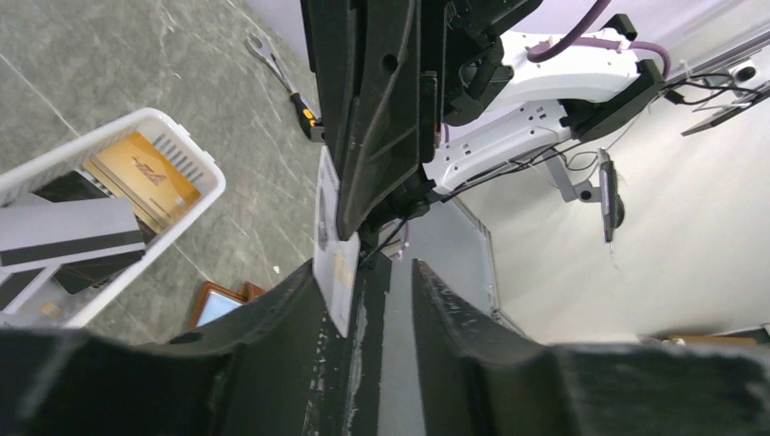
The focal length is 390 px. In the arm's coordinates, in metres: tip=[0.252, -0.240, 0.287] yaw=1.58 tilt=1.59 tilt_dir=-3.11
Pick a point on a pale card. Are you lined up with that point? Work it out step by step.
Pale card: pixel (332, 248)
Going straight down, the gripper lands at: (97, 402)
Error right in the image ~ -0.003 m
Error up in the image ~ 0.015 m
Image right, in the arm's axes = (cos(yaw), sin(yaw)) = (cos(1.58), sin(1.58)) = (-0.009, 1.000)
Image up, in the arm's axes = (-sin(yaw), cos(yaw)) = (-1.000, -0.009)
Move = error right * image right + error up * image up = -0.003 * (-0.009, 1.000) + 0.015 * (-1.000, -0.009) = (-0.015, -0.003) m
Goal = tip + move = (0.252, -0.240) + (-0.015, -0.003) = (0.237, -0.243) m
Distance to move = sqrt((-0.015)**2 + (-0.003)**2) = 0.015 m
Lined up (within 0.02 m)? 0.015 < 0.02, so yes
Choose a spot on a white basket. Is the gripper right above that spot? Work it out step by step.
White basket: pixel (211, 182)
Going straight down, the gripper lands at: (97, 402)
Error right in the image ~ 0.002 m
Error up in the image ~ 0.211 m
Image right, in the arm's axes = (cos(yaw), sin(yaw)) = (cos(1.58), sin(1.58)) = (-0.009, 1.000)
Image up, in the arm's axes = (-sin(yaw), cos(yaw)) = (-1.000, -0.009)
Move = error right * image right + error up * image up = 0.002 * (-0.009, 1.000) + 0.211 * (-1.000, -0.009) = (-0.211, 0.000) m
Goal = tip + move = (0.252, -0.240) + (-0.211, 0.000) = (0.041, -0.240) m
Distance to move = sqrt((-0.211)**2 + 0.000**2) = 0.211 m
Lined up (within 0.02 m)? 0.211 >= 0.02, so no
